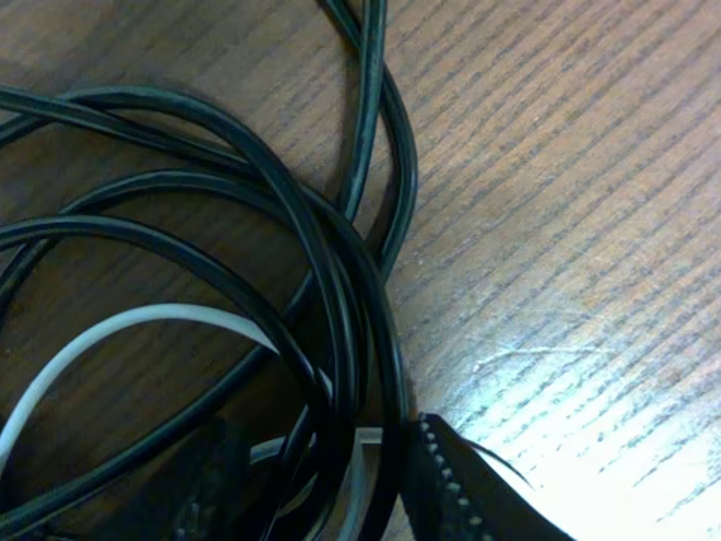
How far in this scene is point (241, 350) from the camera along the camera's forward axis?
99mm

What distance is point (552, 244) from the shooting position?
10.2cm

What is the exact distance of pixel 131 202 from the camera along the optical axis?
0.320 feet

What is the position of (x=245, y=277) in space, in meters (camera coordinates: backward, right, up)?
(-0.099, -0.024, -0.001)

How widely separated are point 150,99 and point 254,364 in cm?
5.6

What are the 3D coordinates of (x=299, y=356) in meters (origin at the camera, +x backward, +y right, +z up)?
(-0.091, -0.012, -0.016)

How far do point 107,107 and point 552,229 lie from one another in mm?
93

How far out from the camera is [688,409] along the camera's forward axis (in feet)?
0.341

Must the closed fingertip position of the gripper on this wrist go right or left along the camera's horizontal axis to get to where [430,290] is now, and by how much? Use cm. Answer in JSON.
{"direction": "right", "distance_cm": 2.2}

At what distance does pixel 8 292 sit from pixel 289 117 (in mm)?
68

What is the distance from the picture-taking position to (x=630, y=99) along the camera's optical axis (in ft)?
0.334

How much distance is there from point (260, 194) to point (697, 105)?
3.52 inches

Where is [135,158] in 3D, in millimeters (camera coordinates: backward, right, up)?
(-97, -46, 23)

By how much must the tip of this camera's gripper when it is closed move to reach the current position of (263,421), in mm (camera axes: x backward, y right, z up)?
(-4, -12, 3)

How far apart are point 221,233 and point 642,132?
0.287ft

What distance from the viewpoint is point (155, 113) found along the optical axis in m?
0.097

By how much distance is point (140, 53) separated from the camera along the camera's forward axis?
97mm

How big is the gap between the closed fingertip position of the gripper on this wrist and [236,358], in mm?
24

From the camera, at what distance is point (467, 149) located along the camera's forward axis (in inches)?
3.96

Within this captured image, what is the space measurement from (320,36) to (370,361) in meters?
0.066

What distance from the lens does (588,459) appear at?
0.103m
